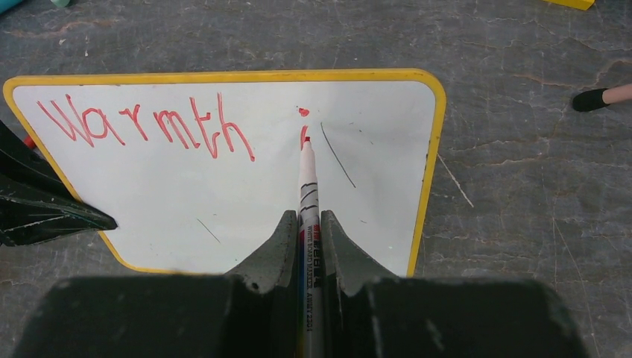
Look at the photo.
Prompt: How much extra depth does the point at column 181, row 30 have over the point at column 366, row 265? Answer in a sentence.
Response: The distance from the camera to the point at column 181, row 30 exceeds that to the point at column 366, row 265 by 33.3 cm.

Prompt: Tell me how far into the scene the point at column 535, row 72 sits, measured from the camera. Answer in a sentence.
Response: From where the picture was taken, the point at column 535, row 72 is about 33.9 cm away.

Prompt: I'd like the distance from the camera to the point at column 194, row 310. Answer in a sentence.
Response: In this image, the depth of the point at column 194, row 310 is roughly 3.1 cm.

Prompt: At what distance from the camera does the point at column 602, row 221 appear? Answer in a sentence.
Response: The point at column 602, row 221 sits 30.4 cm from the camera.

